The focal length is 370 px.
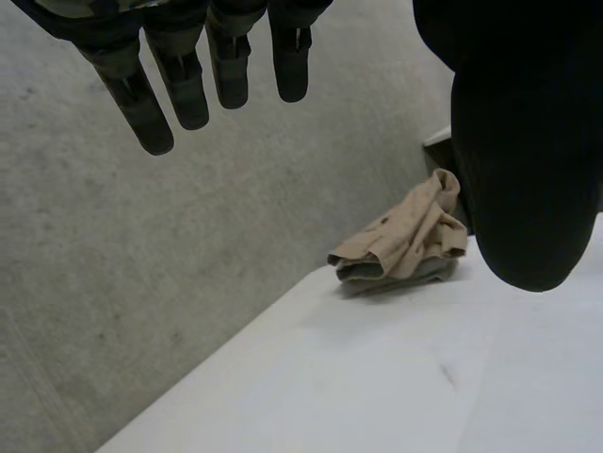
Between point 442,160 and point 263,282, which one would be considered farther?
point 442,160

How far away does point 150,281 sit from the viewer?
2.294 feet

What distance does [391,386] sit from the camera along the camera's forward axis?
0.42m

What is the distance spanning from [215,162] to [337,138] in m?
0.52

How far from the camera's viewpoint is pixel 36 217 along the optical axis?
58.9 cm

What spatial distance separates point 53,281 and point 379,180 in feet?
3.54

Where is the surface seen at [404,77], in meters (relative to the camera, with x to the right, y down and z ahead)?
(0.480, -0.713, 1.730)

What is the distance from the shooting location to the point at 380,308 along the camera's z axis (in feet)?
2.02

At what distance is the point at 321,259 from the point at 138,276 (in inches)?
20.59

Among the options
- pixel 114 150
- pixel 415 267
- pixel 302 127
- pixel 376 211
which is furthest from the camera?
pixel 376 211

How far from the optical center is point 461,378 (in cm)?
38.5

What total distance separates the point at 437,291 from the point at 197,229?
49.6 centimetres

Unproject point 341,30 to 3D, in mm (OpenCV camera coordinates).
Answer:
(148, -753, 1392)

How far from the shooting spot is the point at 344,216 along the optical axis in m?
1.18

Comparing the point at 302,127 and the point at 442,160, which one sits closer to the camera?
the point at 302,127

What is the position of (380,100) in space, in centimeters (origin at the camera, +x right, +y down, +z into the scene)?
(31.6, -52.6, 150.3)

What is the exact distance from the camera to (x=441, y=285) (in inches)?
23.55

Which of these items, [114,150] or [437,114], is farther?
[437,114]

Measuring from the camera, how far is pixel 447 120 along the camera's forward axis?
203.1 centimetres

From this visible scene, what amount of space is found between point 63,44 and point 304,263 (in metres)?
0.71

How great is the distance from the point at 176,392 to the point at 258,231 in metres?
0.40

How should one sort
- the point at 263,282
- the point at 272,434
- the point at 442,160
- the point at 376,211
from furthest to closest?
the point at 442,160, the point at 376,211, the point at 263,282, the point at 272,434

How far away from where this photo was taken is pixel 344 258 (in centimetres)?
66.2
